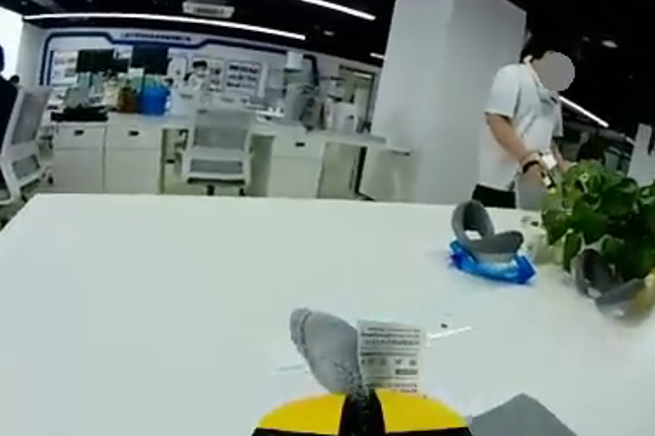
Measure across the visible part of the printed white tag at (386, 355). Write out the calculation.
Actual span ≈ 2.2 cm
Endpoints: (358, 353), (421, 359)
Span in the image = sqrt((421 - 358)^2 + (359 - 353)^2) = 63 px
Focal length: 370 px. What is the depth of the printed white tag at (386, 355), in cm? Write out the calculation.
Depth = focal length * actual span / span in the image = 370 * 2.2 / 63 = 12.9 cm
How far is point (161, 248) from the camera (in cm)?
53.4
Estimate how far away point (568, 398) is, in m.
0.366
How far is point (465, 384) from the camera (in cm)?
37.7
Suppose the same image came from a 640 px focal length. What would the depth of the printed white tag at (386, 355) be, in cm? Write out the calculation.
Depth = focal length * actual span / span in the image = 640 * 2.2 / 63 = 22.3 cm
